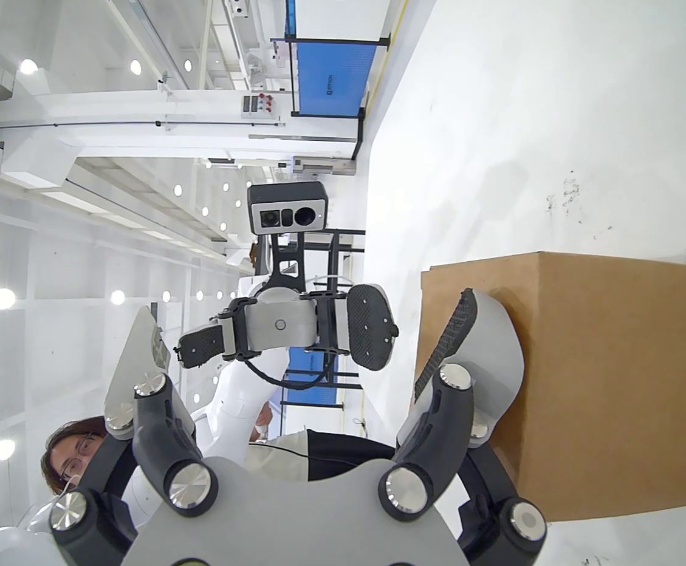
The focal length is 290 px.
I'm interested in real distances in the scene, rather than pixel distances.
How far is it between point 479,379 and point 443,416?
20 mm

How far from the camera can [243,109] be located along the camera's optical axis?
3.22m

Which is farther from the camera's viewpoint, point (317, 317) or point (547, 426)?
point (317, 317)

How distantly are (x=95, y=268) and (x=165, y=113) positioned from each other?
2408 mm

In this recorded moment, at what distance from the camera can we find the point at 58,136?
2798 mm

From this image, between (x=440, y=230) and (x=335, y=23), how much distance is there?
2.90m

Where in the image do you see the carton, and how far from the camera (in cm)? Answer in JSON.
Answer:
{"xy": [606, 390], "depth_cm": 8.7}

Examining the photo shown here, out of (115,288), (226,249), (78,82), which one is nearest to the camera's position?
(78,82)

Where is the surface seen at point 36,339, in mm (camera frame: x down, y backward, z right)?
(707, -3116, -3842)

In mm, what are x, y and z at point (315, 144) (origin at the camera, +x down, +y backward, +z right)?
(-1622, -3370, -347)

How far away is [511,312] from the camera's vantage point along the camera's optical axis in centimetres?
9.3

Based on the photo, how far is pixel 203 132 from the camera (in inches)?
124.08

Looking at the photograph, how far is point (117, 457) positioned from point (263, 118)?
3824mm

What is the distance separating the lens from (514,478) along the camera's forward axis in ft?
0.28

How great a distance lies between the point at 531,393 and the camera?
8.3cm

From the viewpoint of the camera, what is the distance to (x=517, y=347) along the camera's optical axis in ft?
0.27

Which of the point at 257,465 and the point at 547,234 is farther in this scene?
the point at 257,465

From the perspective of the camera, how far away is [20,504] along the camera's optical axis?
108.66 inches
